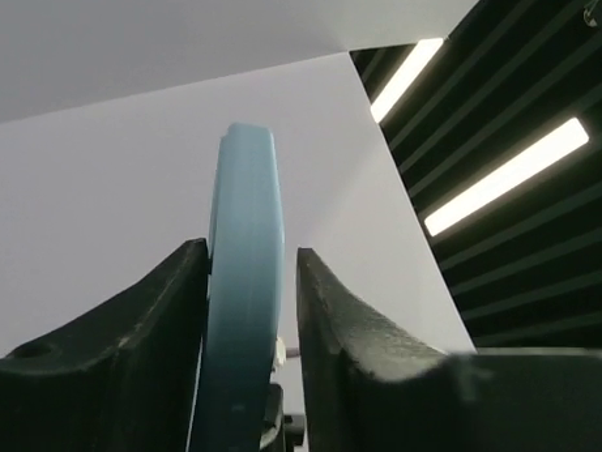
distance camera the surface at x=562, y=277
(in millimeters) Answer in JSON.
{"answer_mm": 2284}
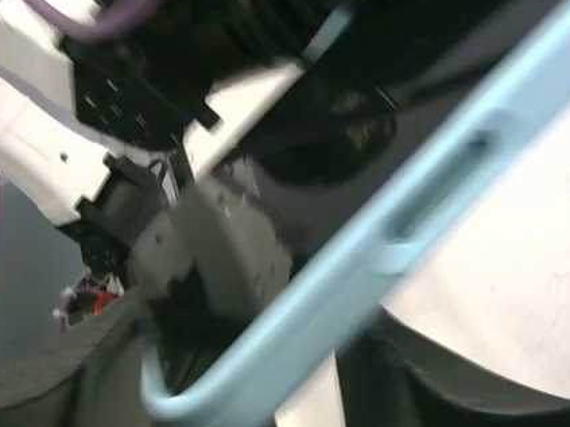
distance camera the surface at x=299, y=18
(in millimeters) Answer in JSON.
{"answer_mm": 144}
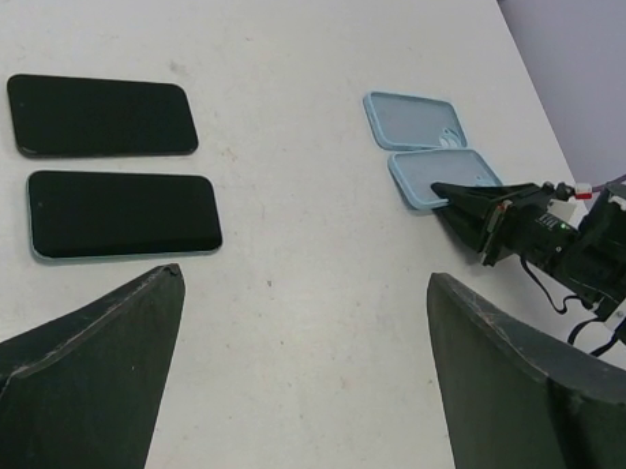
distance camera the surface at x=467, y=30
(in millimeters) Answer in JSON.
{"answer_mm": 812}
